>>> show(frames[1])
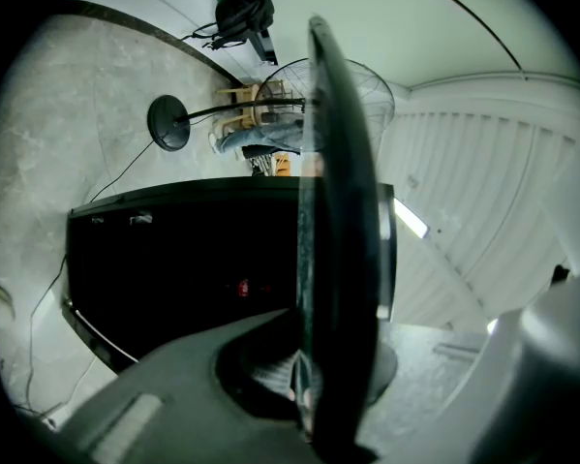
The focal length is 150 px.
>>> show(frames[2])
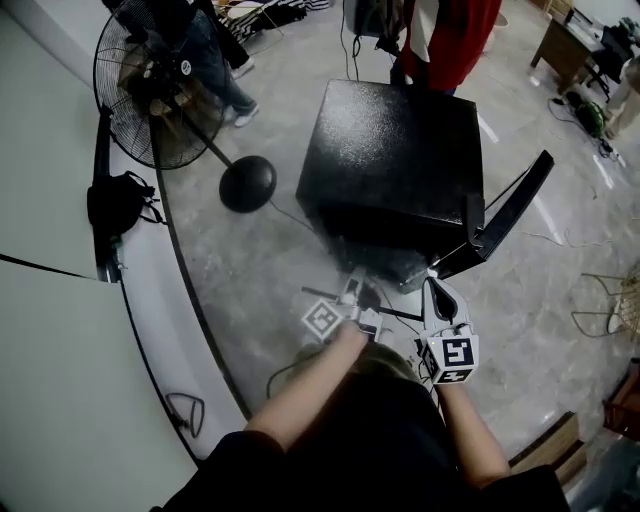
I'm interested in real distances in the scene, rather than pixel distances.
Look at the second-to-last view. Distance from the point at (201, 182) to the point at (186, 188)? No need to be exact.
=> Straight line: 3 centimetres.
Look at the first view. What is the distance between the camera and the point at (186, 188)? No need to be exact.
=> 21 centimetres or so.
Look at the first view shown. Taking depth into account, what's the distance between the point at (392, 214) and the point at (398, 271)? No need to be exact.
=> The distance is about 332 centimetres.
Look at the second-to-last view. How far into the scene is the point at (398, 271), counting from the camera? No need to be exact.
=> Roughly 261 centimetres.
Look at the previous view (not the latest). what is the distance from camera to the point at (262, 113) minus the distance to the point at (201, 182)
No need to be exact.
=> The point at (262, 113) is 133 centimetres farther back.
